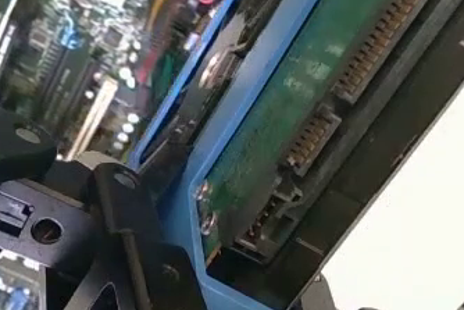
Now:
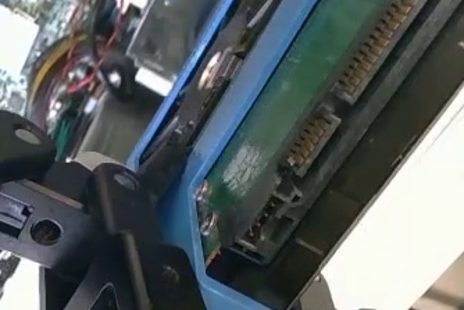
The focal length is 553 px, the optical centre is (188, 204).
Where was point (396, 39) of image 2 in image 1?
moved
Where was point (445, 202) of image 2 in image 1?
out of view
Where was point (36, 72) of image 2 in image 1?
out of view
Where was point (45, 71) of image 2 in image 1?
out of view
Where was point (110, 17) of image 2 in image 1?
out of view
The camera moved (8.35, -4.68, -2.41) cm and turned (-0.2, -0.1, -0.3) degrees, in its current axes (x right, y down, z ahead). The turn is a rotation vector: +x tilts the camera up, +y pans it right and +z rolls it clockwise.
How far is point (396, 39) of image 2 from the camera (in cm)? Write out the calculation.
In image 1: it moved, so can't triangulate
Depth by eye ≈ 10.2 cm
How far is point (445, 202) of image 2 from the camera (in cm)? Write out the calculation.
In image 1: out of view, so can't triangulate
Depth by eye ≈ 51.9 cm
